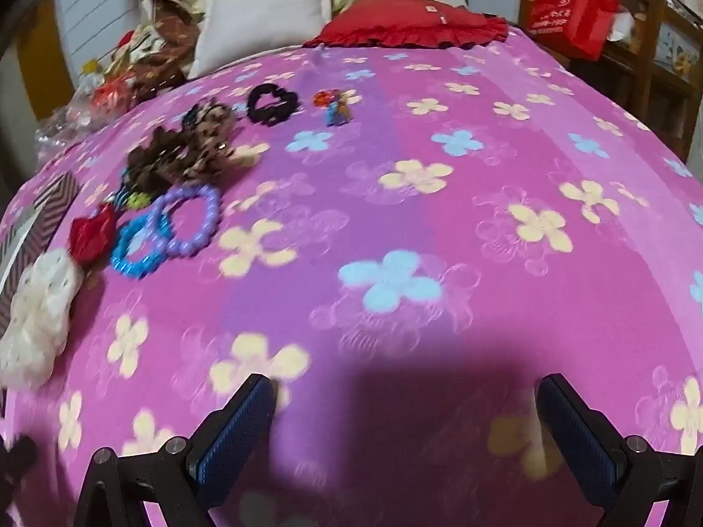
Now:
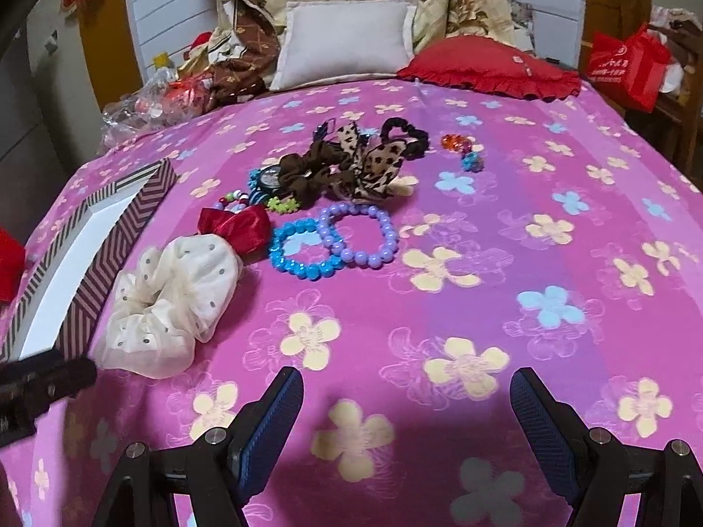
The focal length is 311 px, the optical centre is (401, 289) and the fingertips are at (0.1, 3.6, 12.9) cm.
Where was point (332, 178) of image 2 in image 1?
[173, 164]
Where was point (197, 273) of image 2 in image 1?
[49, 287]
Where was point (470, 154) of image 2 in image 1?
[331, 107]
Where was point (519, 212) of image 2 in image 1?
[377, 162]
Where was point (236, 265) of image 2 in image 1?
[75, 274]
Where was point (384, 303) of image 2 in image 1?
[187, 297]
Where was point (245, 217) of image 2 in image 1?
[99, 221]
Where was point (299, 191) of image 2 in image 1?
[144, 184]
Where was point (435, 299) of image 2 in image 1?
[237, 286]
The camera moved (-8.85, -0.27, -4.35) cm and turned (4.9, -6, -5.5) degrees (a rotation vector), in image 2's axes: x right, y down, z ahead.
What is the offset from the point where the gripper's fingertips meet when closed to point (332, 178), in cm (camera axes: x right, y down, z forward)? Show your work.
In image 1: (173, 164)
Lens distortion: too large to triangulate
Depth by eye ≈ 24.6 cm
Right of the camera ≈ -5.8 cm
Down from the camera ≈ -9.4 cm
Offset = (right, down, depth) - fingertips = (-5.8, -9.4, 24.6) - (0.1, 3.6, 12.9) = (-5.9, -13.0, 11.7) cm
Between the fingers? no
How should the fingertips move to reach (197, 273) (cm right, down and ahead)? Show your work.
In image 1: (49, 287)
Lens distortion: too large to triangulate
Depth by eye ≈ 16.5 cm
Right of the camera ≈ -12.9 cm
Down from the camera ≈ -1.0 cm
Offset = (right, down, depth) - fingertips = (-12.9, -1.0, 16.5) - (0.1, 3.6, 12.9) = (-13.0, -4.6, 3.6) cm
Between the fingers? no
